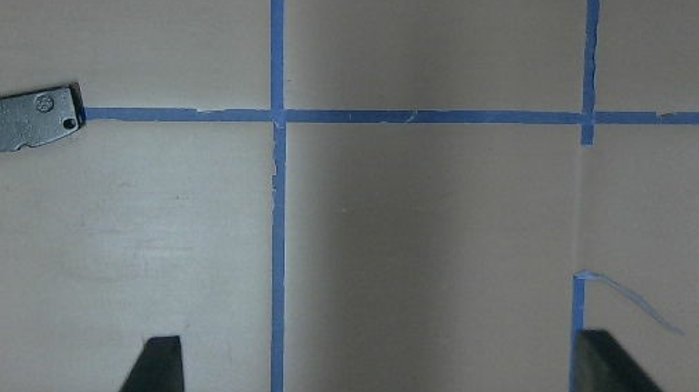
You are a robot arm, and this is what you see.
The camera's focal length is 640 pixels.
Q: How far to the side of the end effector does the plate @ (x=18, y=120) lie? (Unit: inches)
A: Close to 9.6in to the left.
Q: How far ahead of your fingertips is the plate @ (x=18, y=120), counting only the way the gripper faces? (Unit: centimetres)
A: Approx. 32.3cm.
